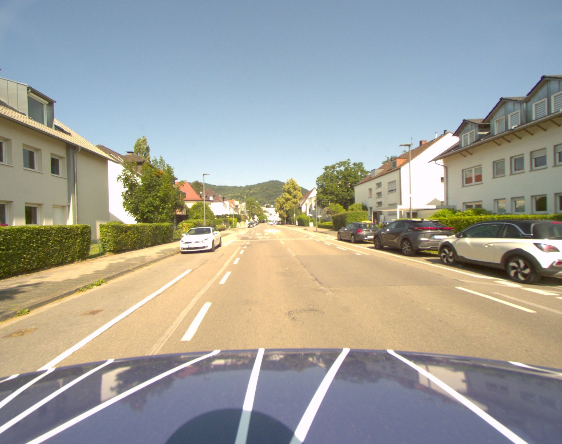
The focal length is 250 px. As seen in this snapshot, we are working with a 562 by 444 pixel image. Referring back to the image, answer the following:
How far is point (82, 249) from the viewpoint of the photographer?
9.52 meters

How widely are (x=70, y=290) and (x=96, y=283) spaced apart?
26.2 inches

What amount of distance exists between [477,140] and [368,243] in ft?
39.6

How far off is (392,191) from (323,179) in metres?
27.1

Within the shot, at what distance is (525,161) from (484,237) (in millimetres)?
14587

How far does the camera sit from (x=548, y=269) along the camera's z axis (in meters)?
5.77

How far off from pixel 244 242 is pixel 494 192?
18.7m

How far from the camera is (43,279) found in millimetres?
7071

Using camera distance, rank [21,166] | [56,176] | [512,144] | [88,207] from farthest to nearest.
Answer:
[512,144] → [88,207] → [56,176] → [21,166]

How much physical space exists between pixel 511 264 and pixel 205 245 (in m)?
11.2

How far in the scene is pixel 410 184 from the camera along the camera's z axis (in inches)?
1232

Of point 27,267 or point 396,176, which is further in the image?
point 396,176

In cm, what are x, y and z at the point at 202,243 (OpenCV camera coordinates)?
(-408, 109, 1248)

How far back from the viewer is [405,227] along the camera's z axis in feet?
36.5

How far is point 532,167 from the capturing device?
16.8 metres

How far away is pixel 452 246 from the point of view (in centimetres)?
845

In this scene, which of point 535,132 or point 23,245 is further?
point 535,132

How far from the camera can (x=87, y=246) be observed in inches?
385

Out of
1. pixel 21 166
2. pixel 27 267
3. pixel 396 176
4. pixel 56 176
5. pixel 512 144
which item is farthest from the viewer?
pixel 396 176

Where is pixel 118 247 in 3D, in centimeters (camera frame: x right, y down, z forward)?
(-811, 126, 1187)

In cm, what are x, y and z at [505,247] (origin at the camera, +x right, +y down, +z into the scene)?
(546, 63, 663)

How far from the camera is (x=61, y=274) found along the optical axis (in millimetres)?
7806

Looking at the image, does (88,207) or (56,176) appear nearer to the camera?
(56,176)
